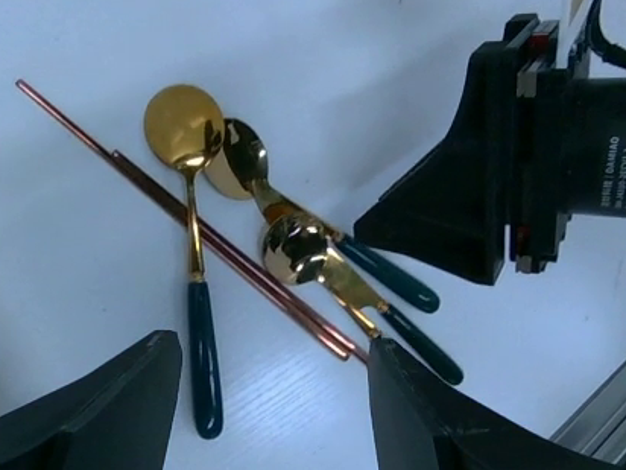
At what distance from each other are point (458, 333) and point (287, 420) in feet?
0.46

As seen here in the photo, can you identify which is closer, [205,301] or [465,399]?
[465,399]

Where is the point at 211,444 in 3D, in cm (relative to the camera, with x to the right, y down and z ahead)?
(-5.5, 11.4, 31.5)

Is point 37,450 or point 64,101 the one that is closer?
point 37,450

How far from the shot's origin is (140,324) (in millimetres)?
299

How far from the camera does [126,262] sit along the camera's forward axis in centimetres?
29.7

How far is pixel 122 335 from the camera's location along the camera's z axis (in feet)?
0.96

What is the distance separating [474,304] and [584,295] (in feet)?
0.40

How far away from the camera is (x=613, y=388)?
0.51m

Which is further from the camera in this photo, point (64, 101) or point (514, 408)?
point (514, 408)

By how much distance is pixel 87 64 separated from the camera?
292 mm

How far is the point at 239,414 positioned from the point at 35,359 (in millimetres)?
112

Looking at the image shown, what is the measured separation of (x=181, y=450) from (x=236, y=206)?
0.442 feet

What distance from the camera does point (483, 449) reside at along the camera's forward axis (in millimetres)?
76

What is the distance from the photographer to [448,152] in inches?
10.26

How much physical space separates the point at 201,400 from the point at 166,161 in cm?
12.4

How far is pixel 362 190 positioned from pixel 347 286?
6.1 cm

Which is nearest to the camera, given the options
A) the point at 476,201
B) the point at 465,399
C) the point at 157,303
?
the point at 465,399

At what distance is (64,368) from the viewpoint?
27.9 cm

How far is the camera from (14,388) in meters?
0.27

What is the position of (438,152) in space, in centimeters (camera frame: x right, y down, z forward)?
(5.4, -3.5, 26.3)

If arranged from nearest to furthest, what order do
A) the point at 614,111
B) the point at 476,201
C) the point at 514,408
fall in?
1. the point at 614,111
2. the point at 476,201
3. the point at 514,408

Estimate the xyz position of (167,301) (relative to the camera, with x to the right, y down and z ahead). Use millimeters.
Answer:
(-75, 35, 307)
